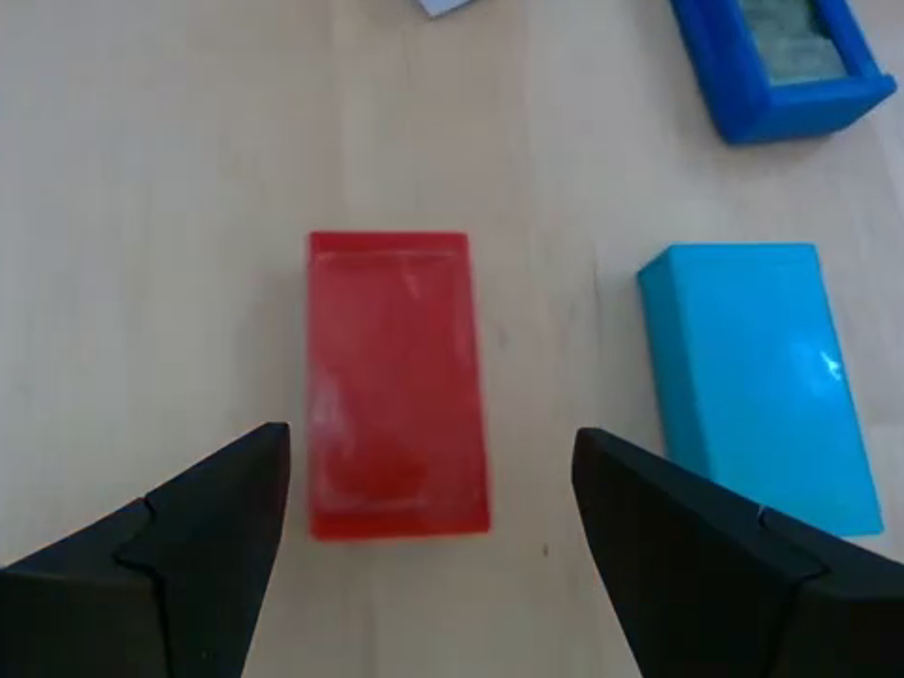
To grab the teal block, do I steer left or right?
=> Right, I think.
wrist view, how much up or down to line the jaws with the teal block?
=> Move 0.7 centimeters up.
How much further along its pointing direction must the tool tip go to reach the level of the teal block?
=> 1.6 centimeters along the approach axis.
